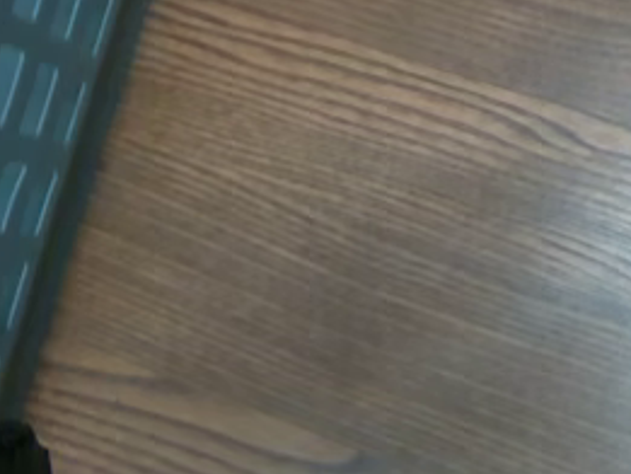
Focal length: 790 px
Is the surface at (424, 288) less than 70 centimeters out from the lens?
Answer:
Yes.
Camera-wise, the surface at (170, 51) or the surface at (27, 8), which is closer?
Answer:
The surface at (27, 8).
Camera-to-surface at (579, 182) range?
Answer:
31.0 centimeters.
What is the depth value of the surface at (199, 165)?
Answer:
35.8 centimeters.
What's the length of the vector from the surface at (385, 153) to the surface at (199, 165)?
Answer:
8.3 centimeters.
